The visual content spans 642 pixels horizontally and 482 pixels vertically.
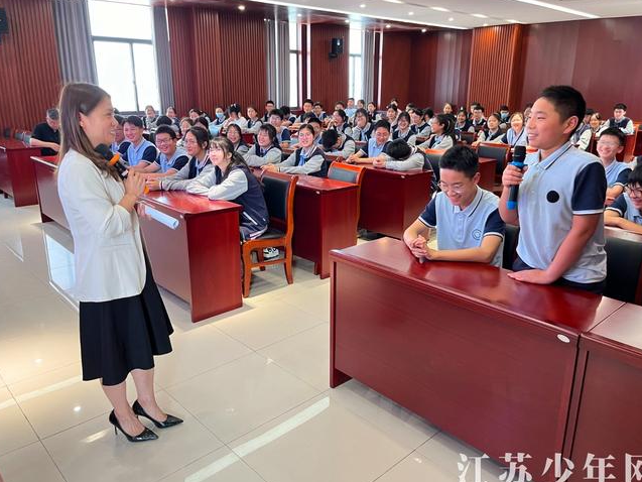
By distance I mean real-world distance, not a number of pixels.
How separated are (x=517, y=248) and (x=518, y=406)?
622 millimetres

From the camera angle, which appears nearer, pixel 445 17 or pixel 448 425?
pixel 448 425

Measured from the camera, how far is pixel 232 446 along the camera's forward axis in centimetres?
204

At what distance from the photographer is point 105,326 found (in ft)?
5.99

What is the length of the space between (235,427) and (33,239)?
3.76m

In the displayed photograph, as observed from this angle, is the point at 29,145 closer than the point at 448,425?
No

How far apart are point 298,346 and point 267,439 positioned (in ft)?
2.68

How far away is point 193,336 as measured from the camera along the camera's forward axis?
297cm

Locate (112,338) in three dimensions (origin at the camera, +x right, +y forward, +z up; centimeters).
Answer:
(-79, 185, -37)

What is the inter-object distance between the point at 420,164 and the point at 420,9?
593 cm

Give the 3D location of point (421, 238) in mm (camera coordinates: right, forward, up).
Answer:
(426, 2062, 11)

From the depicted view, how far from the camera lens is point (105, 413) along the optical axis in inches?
88.8

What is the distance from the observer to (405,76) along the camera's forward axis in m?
14.8

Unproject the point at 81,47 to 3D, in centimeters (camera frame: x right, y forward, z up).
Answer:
(-418, 857, 337)

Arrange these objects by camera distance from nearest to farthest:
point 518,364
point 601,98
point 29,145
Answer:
1. point 518,364
2. point 29,145
3. point 601,98

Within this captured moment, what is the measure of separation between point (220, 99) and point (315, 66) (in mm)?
3098

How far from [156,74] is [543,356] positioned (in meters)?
9.73

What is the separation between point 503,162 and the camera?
6.11m

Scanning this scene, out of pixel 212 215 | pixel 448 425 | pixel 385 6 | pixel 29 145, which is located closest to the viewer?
pixel 448 425

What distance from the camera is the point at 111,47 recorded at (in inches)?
358

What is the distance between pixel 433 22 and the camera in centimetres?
1156

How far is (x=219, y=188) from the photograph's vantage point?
3321 millimetres
